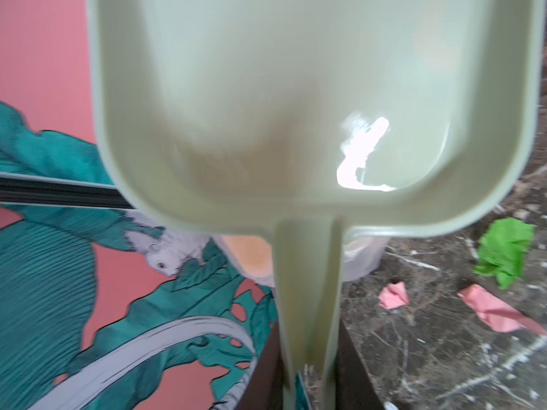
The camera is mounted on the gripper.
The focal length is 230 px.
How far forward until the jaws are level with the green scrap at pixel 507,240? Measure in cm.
About 17.8 cm, forward only.
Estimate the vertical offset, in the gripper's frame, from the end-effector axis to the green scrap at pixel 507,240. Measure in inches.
The gripper's vertical error to the green scrap at pixel 507,240, expressed in its own frame, is 3.5 in down.
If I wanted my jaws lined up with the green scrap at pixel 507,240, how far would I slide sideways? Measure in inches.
10.2 in to the right to line up with the green scrap at pixel 507,240.
